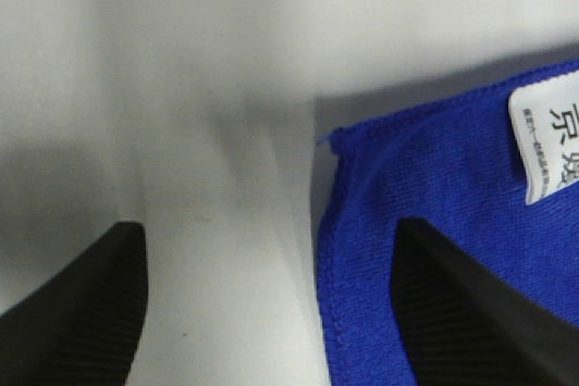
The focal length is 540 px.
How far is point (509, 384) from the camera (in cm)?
7.0
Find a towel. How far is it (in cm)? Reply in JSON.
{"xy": [433, 208], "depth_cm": 14.4}
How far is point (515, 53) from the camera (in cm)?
14.8
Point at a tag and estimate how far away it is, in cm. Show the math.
Position in the image: (559, 136)
Endpoints: (548, 79), (568, 185)
Size in pixels = sqrt((568 - 548)^2 + (185 - 79)^2) = 108 px
Real size ≈ 2.9 cm
Distance = focal length * real size / size in pixels = 540 * 2.9 / 108 = 14.5 cm
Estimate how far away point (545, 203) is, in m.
0.15
